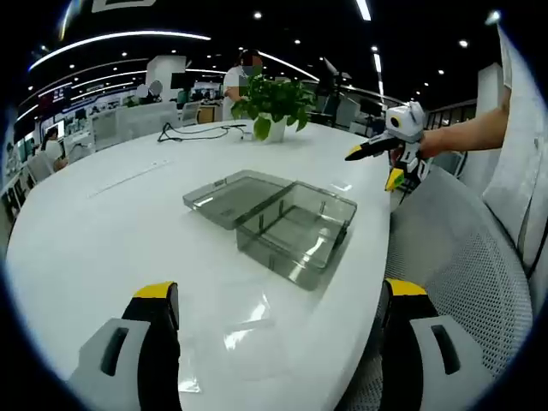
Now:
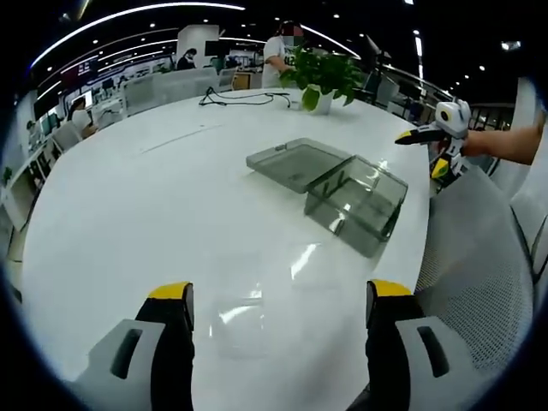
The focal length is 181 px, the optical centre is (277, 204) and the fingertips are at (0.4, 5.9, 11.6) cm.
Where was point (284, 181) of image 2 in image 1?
[217, 217]
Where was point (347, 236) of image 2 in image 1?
[282, 271]
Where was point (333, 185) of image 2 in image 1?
[272, 216]
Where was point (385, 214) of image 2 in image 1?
[330, 240]
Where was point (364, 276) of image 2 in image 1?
[305, 312]
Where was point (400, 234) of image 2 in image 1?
[351, 258]
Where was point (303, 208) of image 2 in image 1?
[236, 245]
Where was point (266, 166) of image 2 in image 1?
[202, 204]
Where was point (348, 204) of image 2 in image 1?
[288, 235]
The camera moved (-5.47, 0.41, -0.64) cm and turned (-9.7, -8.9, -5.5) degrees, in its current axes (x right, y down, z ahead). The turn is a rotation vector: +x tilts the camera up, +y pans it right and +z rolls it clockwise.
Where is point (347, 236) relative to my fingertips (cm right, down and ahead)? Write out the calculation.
Match in image 1: (282, 271)
Lens distortion: too large to triangulate
Depth by eye ≈ 21.0 cm
Right of the camera ≈ 8.6 cm
Down from the camera ≈ 4.0 cm
From the fingertips = (right, down, depth) − fingertips = (8.6, 4.0, 21.0) − (0.4, 5.9, 11.6) = (8.2, -1.9, 9.4) cm
If I closed now, would that point be between the fingertips? no
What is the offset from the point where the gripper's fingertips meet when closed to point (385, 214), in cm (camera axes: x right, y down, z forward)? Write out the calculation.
Match in image 1: (330, 240)
Lens distortion: too large to triangulate
Depth by eye ≈ 26.3 cm
Right of the camera ≈ 18.0 cm
Down from the camera ≈ 1.6 cm
From the fingertips = (right, down, depth) − fingertips = (18.0, 1.6, 26.3) − (0.4, 5.9, 11.6) = (17.6, -4.3, 14.7) cm
If I closed now, would that point be between the fingertips? no
